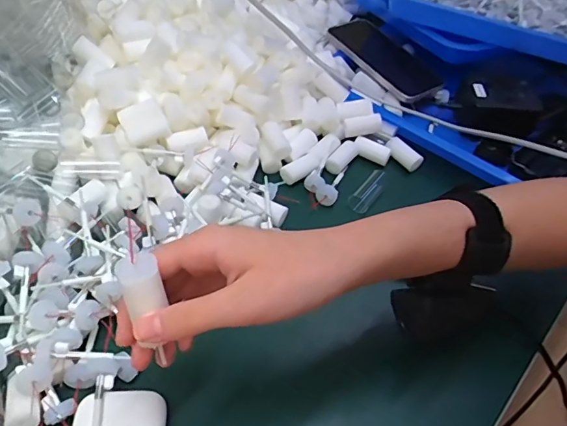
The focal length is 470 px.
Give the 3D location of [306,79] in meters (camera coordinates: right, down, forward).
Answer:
(0.026, -0.151, 0.527)

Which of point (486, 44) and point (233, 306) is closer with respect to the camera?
point (233, 306)

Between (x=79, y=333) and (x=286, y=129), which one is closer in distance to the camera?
(x=79, y=333)

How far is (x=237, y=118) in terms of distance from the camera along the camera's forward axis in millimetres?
489

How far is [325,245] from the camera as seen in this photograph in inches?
9.90

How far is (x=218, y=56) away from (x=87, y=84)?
0.140 metres

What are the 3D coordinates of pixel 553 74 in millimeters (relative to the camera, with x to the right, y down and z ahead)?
(369, -189, 639)

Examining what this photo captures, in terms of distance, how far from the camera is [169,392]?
0.326 metres

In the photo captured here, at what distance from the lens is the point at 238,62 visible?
501 millimetres

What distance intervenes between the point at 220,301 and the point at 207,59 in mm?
345

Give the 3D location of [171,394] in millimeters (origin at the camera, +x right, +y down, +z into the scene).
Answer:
(-78, 127, 326)

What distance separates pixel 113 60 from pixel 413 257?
392 mm

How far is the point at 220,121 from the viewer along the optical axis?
49.3 centimetres

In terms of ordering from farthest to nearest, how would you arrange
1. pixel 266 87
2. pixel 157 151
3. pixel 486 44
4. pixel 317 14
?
pixel 317 14
pixel 486 44
pixel 266 87
pixel 157 151

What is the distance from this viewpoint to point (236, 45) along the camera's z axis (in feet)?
1.643

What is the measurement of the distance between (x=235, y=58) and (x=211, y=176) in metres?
0.146

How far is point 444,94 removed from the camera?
59.3 cm

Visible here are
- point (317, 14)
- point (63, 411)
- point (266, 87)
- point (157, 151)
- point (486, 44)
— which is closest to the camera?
point (63, 411)

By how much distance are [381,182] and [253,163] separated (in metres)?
0.139

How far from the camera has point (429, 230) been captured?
0.274 m

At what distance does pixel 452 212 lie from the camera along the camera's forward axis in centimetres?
29.4

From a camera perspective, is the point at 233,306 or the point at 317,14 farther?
the point at 317,14

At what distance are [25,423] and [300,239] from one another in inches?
8.51
